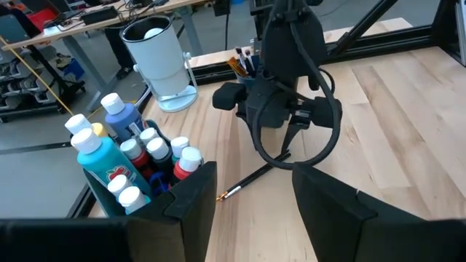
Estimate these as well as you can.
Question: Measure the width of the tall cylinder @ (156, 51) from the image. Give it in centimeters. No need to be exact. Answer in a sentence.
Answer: To grasp the tall cylinder @ (156, 51), the gripper must open about 10 centimeters.

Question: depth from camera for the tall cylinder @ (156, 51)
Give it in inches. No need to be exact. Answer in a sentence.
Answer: In this image, the depth of the tall cylinder @ (156, 51) is roughly 19 inches.

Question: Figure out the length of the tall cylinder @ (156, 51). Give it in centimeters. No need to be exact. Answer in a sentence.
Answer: The span of the tall cylinder @ (156, 51) along its longest direction is 17 centimeters.

